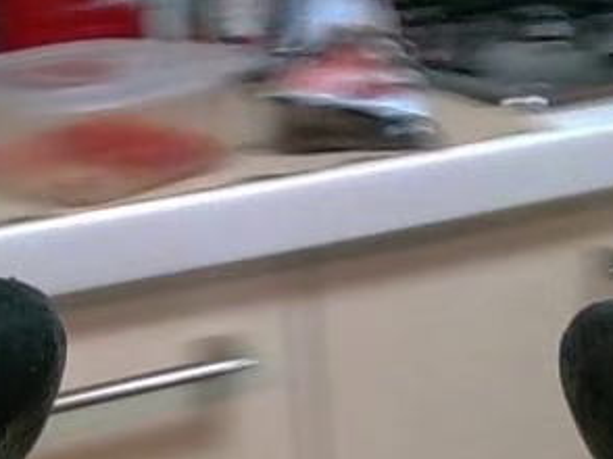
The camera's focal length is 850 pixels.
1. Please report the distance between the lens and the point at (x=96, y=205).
43.0 centimeters
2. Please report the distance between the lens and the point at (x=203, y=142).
46.2 centimeters
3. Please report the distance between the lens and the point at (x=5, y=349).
8.4 centimeters
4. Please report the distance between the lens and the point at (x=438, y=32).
81.1 centimeters
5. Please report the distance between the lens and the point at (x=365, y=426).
53.2 centimeters
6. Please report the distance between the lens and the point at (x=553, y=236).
53.8 centimeters
